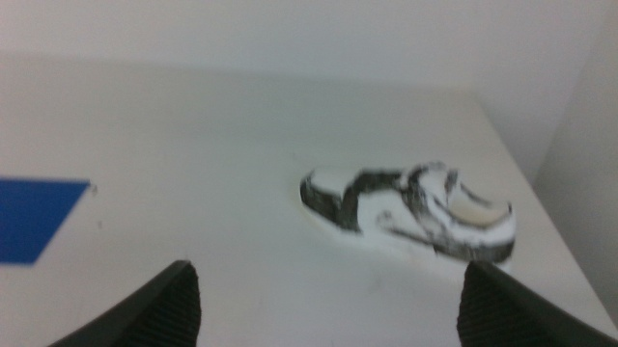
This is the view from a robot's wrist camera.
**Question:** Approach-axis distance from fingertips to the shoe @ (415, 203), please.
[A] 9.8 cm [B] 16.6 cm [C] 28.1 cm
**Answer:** B

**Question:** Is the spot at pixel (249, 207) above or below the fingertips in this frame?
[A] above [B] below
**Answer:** A

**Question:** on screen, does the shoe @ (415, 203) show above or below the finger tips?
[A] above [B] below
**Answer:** A

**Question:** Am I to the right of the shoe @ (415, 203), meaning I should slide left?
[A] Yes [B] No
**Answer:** B

